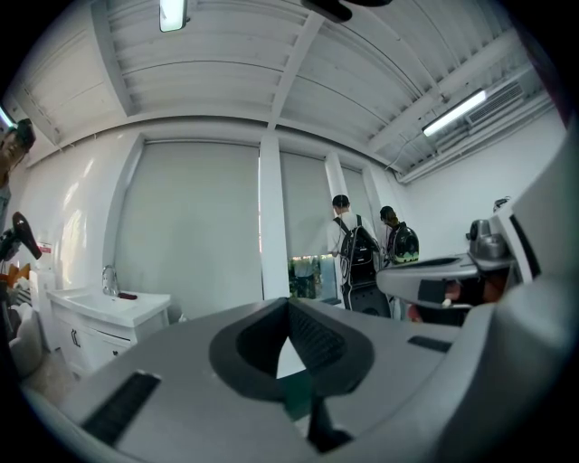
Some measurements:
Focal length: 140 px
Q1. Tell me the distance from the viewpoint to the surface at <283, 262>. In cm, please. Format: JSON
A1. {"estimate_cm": 125.2}

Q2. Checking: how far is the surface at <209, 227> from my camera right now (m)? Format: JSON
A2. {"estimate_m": 1.189}

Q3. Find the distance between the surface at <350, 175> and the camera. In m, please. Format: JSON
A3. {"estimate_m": 2.066}

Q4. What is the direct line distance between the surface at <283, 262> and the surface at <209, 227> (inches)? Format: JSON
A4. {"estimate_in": 30.7}

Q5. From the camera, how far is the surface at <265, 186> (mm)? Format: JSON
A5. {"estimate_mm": 1354}

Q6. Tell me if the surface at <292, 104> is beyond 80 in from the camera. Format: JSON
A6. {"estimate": false}

